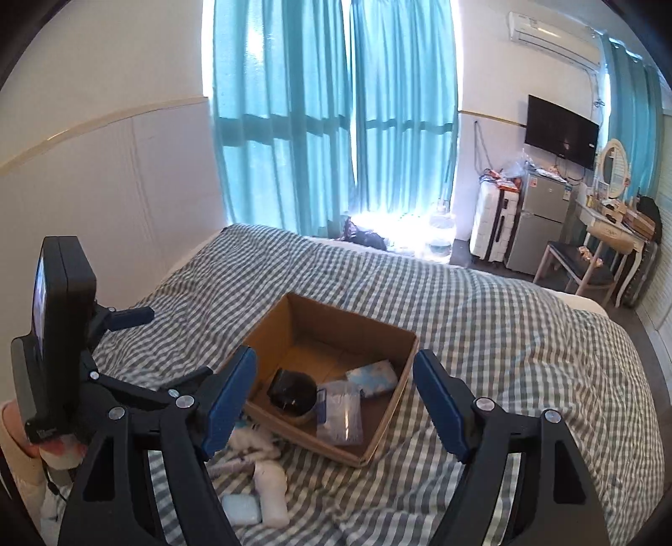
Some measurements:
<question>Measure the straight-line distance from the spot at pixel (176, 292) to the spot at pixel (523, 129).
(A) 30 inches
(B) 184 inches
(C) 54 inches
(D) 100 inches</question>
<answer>D</answer>
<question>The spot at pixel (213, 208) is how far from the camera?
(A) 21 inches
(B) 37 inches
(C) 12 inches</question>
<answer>B</answer>
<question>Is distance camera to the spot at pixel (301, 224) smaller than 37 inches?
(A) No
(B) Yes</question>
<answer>A</answer>
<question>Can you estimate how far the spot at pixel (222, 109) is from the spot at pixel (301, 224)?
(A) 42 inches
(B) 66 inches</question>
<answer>A</answer>
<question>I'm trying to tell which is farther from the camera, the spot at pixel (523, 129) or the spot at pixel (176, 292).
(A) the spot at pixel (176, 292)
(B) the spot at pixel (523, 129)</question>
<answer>B</answer>
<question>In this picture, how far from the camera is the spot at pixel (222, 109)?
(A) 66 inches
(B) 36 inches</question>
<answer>B</answer>
